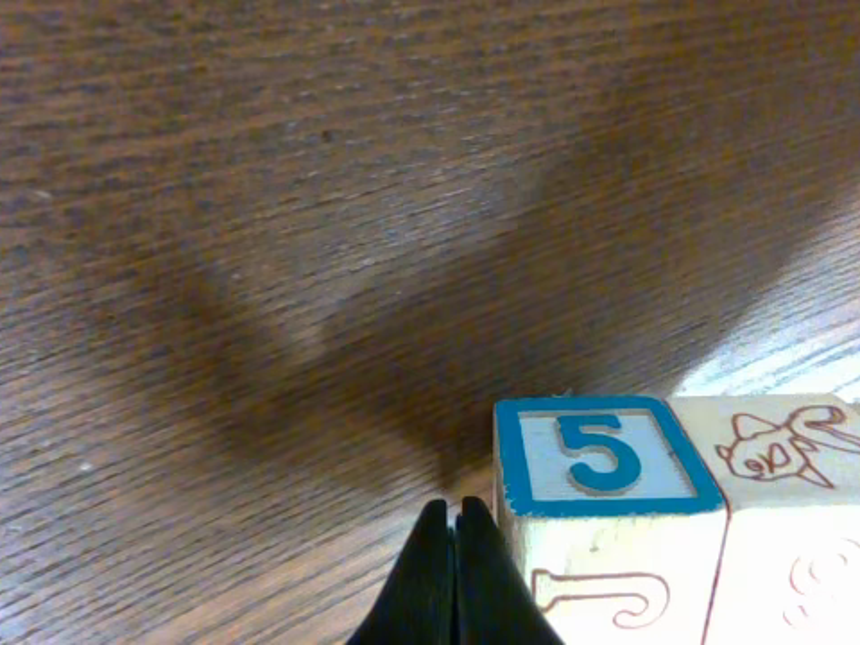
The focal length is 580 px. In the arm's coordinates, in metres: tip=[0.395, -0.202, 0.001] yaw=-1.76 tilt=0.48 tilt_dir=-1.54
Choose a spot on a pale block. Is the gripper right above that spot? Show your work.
Pale block: at (610, 502)
Going straight down, the gripper lands at: (431, 494)
Error right in the picture ~ 0.012 m
Error up in the picture ~ 0.016 m
Picture right, in the arm's axes = (cos(yaw), sin(yaw)) = (cos(-1.76), sin(-1.76)) = (-0.188, -0.982)
Picture up, in the arm's axes = (-sin(yaw), cos(yaw)) = (0.982, -0.188)
Move = error right * picture right + error up * picture up = 0.012 * (-0.188, -0.982) + 0.016 * (0.982, -0.188) = (0.013, -0.015) m
New position = tip + move = (0.395, -0.202) + (0.013, -0.015) = (0.408, -0.217) m
Distance to move = sqrt(0.013**2 + (-0.015)**2) = 0.01985 m
Lined up (within 0.02 m)? 0.01985 < 0.02, so yes
